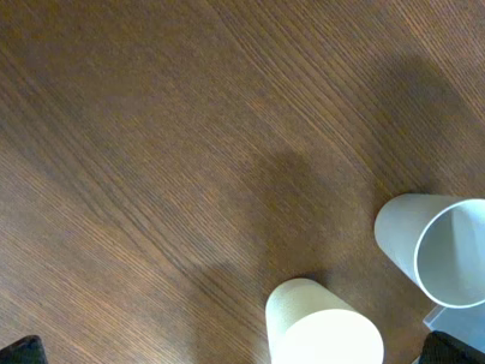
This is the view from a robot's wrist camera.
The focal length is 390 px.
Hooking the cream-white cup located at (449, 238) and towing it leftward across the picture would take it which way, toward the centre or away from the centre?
toward the centre
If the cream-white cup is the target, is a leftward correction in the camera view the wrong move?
yes
